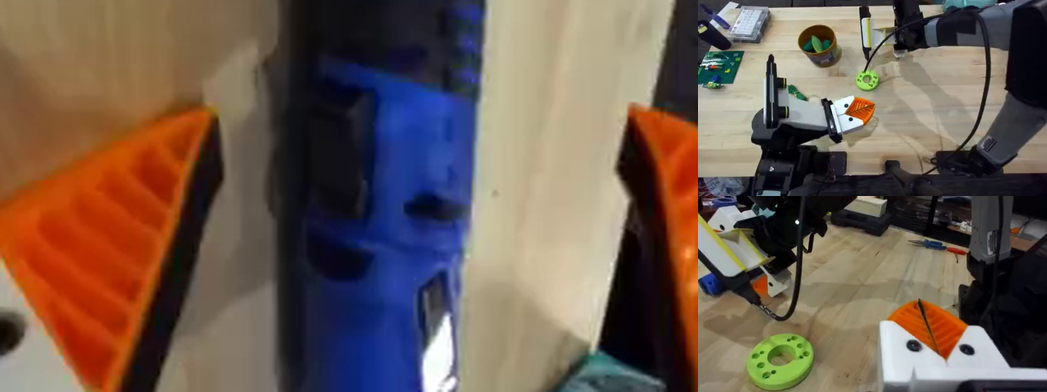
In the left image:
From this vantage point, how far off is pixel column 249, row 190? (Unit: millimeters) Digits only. 227
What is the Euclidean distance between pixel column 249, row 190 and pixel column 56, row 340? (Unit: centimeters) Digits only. 8.2
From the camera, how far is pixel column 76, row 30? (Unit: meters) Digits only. 0.169
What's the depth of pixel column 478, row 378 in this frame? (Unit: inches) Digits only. 15.6
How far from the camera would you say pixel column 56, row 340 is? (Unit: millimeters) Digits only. 152
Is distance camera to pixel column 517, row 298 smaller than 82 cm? yes
